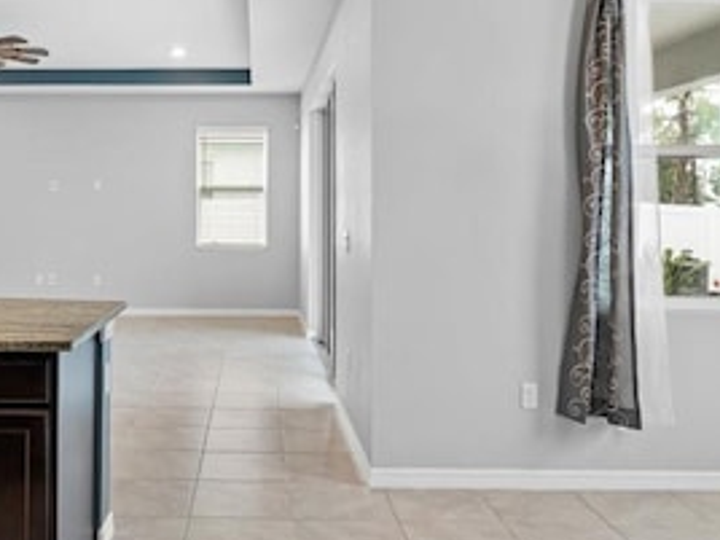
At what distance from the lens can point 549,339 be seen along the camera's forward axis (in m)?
4.16

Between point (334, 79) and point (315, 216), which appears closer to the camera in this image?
point (334, 79)

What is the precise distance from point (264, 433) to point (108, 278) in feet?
17.3

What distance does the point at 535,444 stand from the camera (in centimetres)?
421

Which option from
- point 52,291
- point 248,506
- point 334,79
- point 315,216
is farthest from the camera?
point 52,291

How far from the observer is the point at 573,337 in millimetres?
4073

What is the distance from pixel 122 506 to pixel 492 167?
2.25 metres

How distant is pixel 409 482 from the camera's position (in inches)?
162

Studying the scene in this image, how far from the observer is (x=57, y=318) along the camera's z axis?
2.86 m

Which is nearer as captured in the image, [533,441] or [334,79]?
[533,441]

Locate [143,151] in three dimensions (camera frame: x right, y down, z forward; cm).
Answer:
(-250, -136, 959)

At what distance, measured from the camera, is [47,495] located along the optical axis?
2.53 m

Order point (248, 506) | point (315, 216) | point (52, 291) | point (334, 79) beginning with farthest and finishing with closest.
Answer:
point (52, 291), point (315, 216), point (334, 79), point (248, 506)

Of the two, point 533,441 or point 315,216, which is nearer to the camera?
point 533,441

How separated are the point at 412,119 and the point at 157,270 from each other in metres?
6.30

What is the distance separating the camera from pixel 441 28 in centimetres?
404

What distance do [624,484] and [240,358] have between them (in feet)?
12.4

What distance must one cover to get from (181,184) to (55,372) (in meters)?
7.39

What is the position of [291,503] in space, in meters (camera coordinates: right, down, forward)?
(-0.32, 1.02, 3.87)

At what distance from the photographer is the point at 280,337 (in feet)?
27.9

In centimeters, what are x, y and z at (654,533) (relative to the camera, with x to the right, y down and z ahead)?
(116, 105, 376)

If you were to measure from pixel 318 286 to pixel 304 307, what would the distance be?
1096mm

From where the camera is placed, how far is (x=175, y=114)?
962cm
